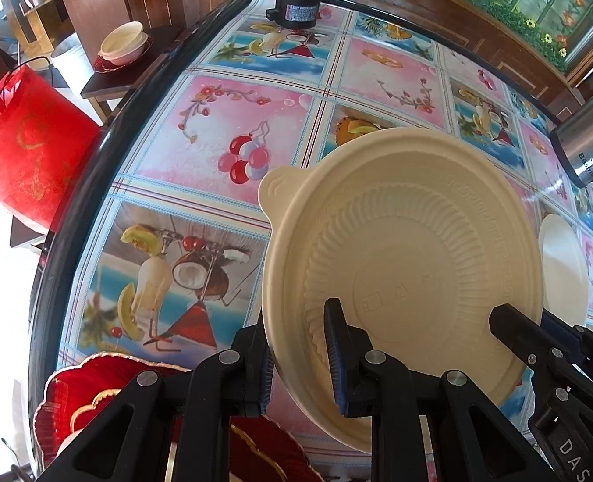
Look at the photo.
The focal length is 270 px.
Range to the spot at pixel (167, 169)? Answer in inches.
7.6 inches

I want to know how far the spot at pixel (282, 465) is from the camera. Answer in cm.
11.3 centimeters

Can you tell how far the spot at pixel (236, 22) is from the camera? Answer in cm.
26.5 centimeters

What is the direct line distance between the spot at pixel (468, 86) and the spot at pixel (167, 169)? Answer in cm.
39.8 centimeters

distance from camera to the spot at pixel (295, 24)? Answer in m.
0.264 meters

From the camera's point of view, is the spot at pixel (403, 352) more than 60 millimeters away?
yes

